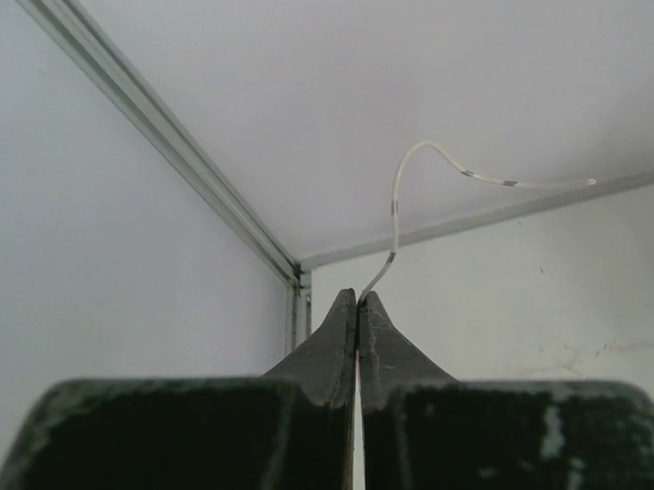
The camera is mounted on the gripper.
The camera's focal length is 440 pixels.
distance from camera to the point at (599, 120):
53 cm
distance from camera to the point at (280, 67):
48 cm
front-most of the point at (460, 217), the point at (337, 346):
The point at (337, 346)
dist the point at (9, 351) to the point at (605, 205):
69 cm
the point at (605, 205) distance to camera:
59 cm
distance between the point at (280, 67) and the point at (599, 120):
40 cm
